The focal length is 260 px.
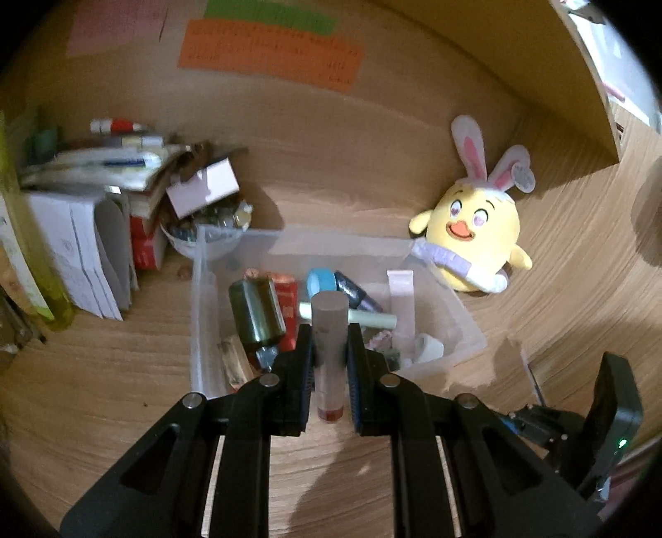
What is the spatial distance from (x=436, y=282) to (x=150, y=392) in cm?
31.8

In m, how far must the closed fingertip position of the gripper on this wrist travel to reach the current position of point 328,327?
0.027

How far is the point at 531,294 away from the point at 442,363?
11.24 inches

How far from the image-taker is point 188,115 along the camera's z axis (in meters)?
0.219

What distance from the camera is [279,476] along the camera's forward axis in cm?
14.5

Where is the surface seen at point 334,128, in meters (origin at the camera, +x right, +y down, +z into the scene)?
(0.005, -0.178, 0.289)

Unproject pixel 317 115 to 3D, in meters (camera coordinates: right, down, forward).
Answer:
(-0.017, -0.186, 0.270)

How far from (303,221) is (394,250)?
0.474 feet

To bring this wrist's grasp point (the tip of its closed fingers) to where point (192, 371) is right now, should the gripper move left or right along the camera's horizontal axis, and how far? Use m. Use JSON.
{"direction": "left", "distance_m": 0.078}

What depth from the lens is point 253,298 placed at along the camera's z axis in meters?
0.195

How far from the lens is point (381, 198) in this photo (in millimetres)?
388

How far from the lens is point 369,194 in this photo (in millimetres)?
378

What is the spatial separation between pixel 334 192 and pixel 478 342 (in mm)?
273

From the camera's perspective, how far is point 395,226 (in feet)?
1.440

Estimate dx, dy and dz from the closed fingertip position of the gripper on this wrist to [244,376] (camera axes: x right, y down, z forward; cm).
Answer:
(-6.5, 4.7, 4.1)

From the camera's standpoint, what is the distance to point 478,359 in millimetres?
296

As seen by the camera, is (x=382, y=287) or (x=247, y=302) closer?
(x=247, y=302)

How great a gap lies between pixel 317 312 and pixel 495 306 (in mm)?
428

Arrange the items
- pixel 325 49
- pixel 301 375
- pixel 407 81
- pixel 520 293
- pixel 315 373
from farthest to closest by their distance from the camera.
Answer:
pixel 520 293 → pixel 407 81 → pixel 325 49 → pixel 315 373 → pixel 301 375

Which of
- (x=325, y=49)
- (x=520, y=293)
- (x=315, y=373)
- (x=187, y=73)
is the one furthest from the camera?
(x=520, y=293)

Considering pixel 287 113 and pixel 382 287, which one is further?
pixel 382 287

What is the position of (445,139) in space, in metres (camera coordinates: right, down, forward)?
(0.181, -0.203, 0.334)

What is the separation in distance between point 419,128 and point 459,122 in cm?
7.0

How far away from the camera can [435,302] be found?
28.3cm

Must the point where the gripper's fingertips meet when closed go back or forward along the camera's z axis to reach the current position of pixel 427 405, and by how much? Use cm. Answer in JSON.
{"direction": "back", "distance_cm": 6.6}

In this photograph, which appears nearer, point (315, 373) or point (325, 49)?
point (315, 373)

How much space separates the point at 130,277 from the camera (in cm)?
20.7
